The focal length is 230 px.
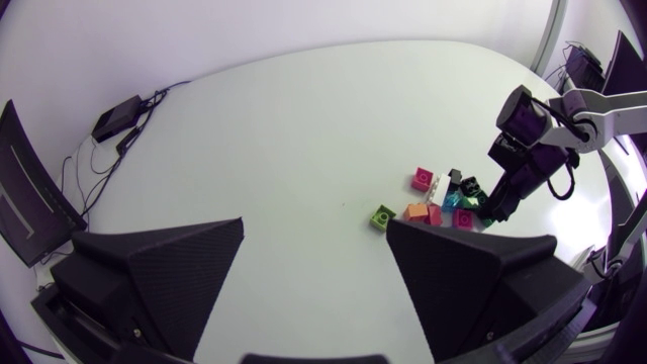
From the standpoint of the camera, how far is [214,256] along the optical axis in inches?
3.10

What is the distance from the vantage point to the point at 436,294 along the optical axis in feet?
0.20

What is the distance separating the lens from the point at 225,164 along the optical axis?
459mm

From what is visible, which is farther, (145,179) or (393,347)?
(145,179)

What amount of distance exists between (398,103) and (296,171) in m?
0.29

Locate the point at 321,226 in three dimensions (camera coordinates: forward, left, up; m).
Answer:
(0.361, -0.015, -0.101)

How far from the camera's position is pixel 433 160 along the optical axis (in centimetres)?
40.8

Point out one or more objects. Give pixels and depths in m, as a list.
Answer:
- bench (302, 120): 0.505 m

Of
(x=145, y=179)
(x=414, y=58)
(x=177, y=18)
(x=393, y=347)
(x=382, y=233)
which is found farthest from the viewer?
(x=414, y=58)

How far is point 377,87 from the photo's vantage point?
551 mm

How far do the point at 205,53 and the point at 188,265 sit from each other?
76.3 cm

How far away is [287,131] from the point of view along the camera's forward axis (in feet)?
1.60

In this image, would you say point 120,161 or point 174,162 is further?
point 120,161

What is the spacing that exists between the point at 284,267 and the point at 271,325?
0.10m

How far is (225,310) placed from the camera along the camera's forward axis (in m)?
0.29

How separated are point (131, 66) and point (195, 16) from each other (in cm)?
30.6

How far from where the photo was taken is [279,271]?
0.33 meters

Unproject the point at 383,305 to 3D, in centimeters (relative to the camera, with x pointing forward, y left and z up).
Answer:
(27.7, -10.3, -20.5)
